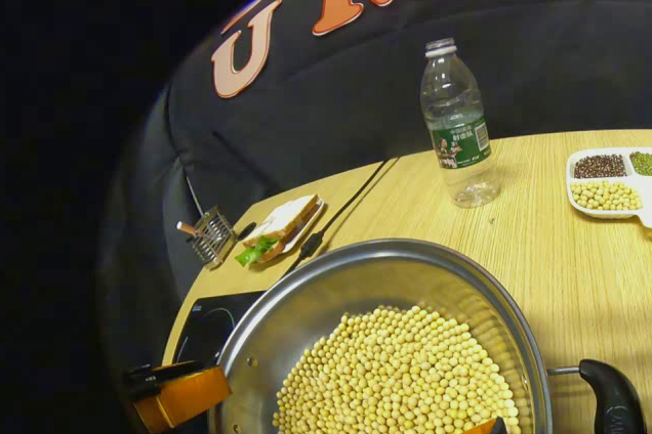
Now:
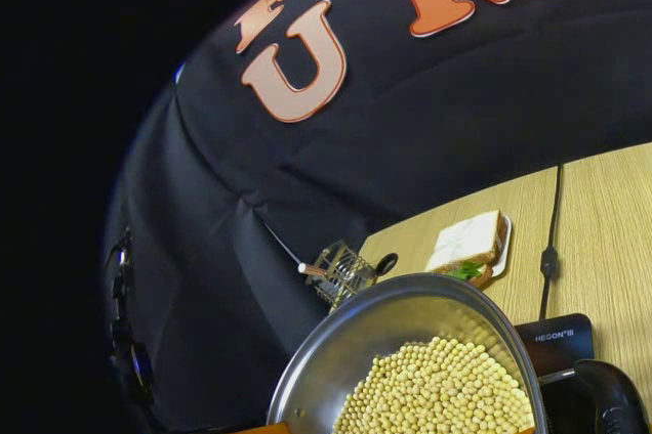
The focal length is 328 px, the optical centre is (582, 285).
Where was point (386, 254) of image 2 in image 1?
[251, 222]
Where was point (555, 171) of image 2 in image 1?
[389, 162]
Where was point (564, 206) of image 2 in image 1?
[365, 195]
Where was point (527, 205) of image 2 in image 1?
[347, 191]
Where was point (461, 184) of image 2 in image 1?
[329, 167]
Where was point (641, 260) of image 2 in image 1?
hidden
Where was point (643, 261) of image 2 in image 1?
hidden
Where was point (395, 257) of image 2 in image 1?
[254, 227]
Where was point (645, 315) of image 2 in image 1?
hidden
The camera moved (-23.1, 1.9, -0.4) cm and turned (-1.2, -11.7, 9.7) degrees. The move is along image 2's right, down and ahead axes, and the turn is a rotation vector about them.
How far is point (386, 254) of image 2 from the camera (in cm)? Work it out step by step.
Same point in image 1: (251, 222)
Lens distortion: too large to triangulate
Depth by eye ≈ 52.2 cm
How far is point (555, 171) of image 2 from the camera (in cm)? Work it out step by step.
Same point in image 1: (389, 162)
Lens distortion: too large to triangulate
Depth by eye ≈ 54.1 cm
